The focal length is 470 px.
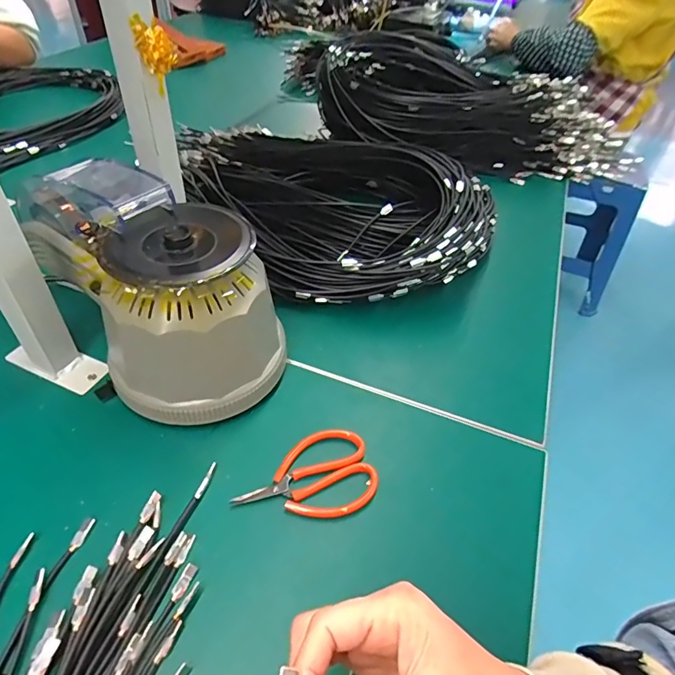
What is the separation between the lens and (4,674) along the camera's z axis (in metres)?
0.281

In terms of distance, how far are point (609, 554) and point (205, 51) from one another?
7.574ft

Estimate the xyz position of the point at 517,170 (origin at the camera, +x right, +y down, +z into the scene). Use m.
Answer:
(0.323, -0.299, 0.839)

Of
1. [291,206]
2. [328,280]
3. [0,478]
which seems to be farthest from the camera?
[291,206]

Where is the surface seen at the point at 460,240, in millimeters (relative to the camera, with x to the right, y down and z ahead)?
(136, -108, 518)

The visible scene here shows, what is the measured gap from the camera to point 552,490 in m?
1.964

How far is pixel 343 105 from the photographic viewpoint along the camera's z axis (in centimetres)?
79.5

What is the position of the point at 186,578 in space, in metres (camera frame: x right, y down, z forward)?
(-0.106, 0.168, 0.326)

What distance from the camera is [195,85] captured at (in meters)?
1.354

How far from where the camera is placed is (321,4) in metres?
1.458

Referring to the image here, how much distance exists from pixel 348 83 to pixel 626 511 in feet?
6.347

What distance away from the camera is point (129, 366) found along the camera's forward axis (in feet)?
1.264

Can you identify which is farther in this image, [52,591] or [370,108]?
[370,108]

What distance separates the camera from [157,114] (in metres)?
0.449

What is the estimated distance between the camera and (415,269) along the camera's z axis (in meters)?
0.507

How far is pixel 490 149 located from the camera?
816 millimetres

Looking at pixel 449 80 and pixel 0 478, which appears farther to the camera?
pixel 449 80

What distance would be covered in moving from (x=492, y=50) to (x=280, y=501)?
158.4 centimetres

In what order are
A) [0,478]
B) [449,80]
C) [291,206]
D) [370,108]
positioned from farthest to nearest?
1. [449,80]
2. [370,108]
3. [291,206]
4. [0,478]

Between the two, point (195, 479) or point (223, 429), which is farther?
point (223, 429)

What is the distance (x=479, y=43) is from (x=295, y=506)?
1.597 metres

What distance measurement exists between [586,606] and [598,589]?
8.8cm

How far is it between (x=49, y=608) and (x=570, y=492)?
2.047 metres
